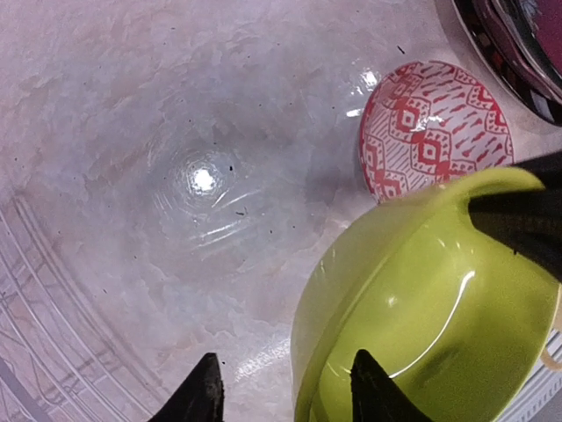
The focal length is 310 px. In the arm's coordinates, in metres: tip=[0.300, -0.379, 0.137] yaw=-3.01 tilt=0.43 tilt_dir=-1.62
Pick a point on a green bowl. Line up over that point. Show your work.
Green bowl: at (451, 311)
Spot straight below the gripper: (270, 275)
Offset right in the picture ≈ 0.080 m
Offset up in the picture ≈ 0.002 m
Picture right, in the arm's axes = (cos(yaw), sin(yaw)) = (cos(-3.01), sin(-3.01)) = (-0.991, -0.131)
Picture up, in the arm's axes = (-sin(yaw), cos(yaw)) = (0.131, -0.991)
Move = offset right × picture right + offset up × picture up = 0.080 × (-0.991, -0.131) + 0.002 × (0.131, -0.991) = (-0.079, -0.012) m
Target = tip + move = (0.300, -0.379) + (-0.079, -0.012) = (0.221, -0.391) m
Distance to move = √((-0.079)² + (-0.012)²) = 0.080 m
Lined up before moving (within 0.02 m)? 0.080 ≥ 0.02, so no
